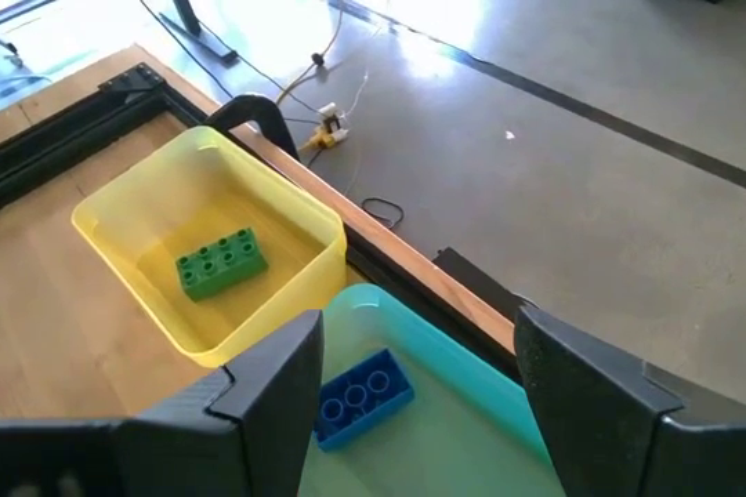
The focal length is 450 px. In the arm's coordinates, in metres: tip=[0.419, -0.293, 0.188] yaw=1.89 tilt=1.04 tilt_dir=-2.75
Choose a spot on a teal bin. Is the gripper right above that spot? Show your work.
Teal bin: pixel (457, 446)
Spot straight below the gripper: (443, 487)
Offset right in the image ≈ 0.009 m
Offset up in the image ≈ 0.022 m
Image right, in the arm's axes = (cos(yaw), sin(yaw)) = (cos(1.89), sin(1.89)) = (-0.314, 0.949)
Image up, in the arm's axes = (-sin(yaw), cos(yaw)) = (-0.949, -0.314)
Move = offset right × image right + offset up × image up = 0.009 × (-0.314, 0.949) + 0.022 × (-0.949, -0.314) = (-0.024, 0.002) m
Goal = tip + move = (0.419, -0.293) + (-0.024, 0.002) = (0.395, -0.291) m
Distance to move = √((-0.024)² + 0.002²) = 0.024 m
Lined up (within 0.02 m)? 0.024 ≥ 0.02, so no
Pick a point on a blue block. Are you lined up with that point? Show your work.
Blue block: pixel (368, 392)
Spot straight below the gripper: (443, 487)
Offset right in the image ≈ -0.042 m
Offset up in the image ≈ 0.050 m
Image right, in the arm's axes = (cos(yaw), sin(yaw)) = (cos(1.89), sin(1.89)) = (-0.314, 0.949)
Image up, in the arm's axes = (-sin(yaw), cos(yaw)) = (-0.949, -0.314)
Move = offset right × image right + offset up × image up = -0.042 × (-0.314, 0.949) + 0.050 × (-0.949, -0.314) = (-0.034, -0.056) m
Goal = tip + move = (0.419, -0.293) + (-0.034, -0.056) = (0.385, -0.349) m
Distance to move = √((-0.034)² + (-0.056)²) = 0.066 m
Lined up (within 0.02 m)? 0.066 ≥ 0.02, so no
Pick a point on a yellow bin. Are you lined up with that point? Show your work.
Yellow bin: pixel (199, 192)
Spot straight below the gripper: (443, 487)
Offset right in the image ≈ -0.200 m
Offset up in the image ≈ 0.241 m
Image right, in the arm's axes = (cos(yaw), sin(yaw)) = (cos(1.89), sin(1.89)) = (-0.314, 0.949)
Image up, in the arm's axes = (-sin(yaw), cos(yaw)) = (-0.949, -0.314)
Move = offset right × image right + offset up × image up = -0.200 × (-0.314, 0.949) + 0.241 × (-0.949, -0.314) = (-0.166, -0.265) m
Goal = tip + move = (0.419, -0.293) + (-0.166, -0.265) = (0.253, -0.558) m
Distance to move = √((-0.166)² + (-0.265)²) = 0.313 m
Lined up (within 0.02 m)? 0.313 ≥ 0.02, so no
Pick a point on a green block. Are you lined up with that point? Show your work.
Green block: pixel (227, 261)
Spot straight below the gripper: (443, 487)
Offset right in the image ≈ -0.152 m
Offset up in the image ≈ 0.154 m
Image right, in the arm's axes = (cos(yaw), sin(yaw)) = (cos(1.89), sin(1.89)) = (-0.314, 0.949)
Image up, in the arm's axes = (-sin(yaw), cos(yaw)) = (-0.949, -0.314)
Move = offset right × image right + offset up × image up = -0.152 × (-0.314, 0.949) + 0.154 × (-0.949, -0.314) = (-0.098, -0.193) m
Goal = tip + move = (0.419, -0.293) + (-0.098, -0.193) = (0.321, -0.486) m
Distance to move = √((-0.098)² + (-0.193)²) = 0.216 m
Lined up (within 0.02 m)? 0.216 ≥ 0.02, so no
